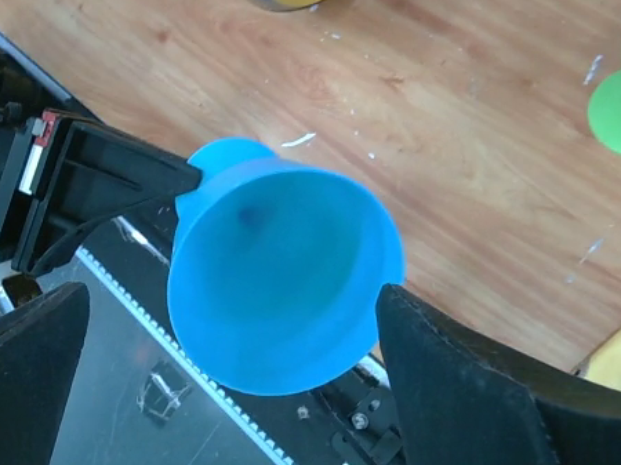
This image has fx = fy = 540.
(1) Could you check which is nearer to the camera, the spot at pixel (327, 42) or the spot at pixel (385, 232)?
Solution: spot at pixel (385, 232)
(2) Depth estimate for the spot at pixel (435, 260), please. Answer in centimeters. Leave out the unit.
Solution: 46.8
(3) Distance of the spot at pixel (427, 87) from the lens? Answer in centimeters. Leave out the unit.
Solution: 48.9
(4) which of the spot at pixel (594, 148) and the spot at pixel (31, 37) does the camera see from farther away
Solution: spot at pixel (31, 37)
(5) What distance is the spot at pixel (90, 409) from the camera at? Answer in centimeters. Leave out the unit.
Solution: 53.9
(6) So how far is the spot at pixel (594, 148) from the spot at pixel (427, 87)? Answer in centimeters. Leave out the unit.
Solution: 14.2
